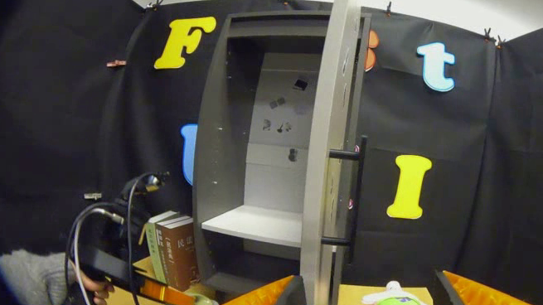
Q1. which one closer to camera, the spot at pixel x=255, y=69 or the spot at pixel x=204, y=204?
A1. the spot at pixel x=204, y=204

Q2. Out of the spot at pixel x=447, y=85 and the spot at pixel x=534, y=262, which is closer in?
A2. the spot at pixel x=534, y=262

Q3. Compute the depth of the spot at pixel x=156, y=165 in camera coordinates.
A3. around 105.1 cm

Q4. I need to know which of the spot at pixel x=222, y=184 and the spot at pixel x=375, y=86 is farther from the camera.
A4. the spot at pixel x=375, y=86

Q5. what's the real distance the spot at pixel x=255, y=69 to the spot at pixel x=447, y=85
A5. around 77.4 cm

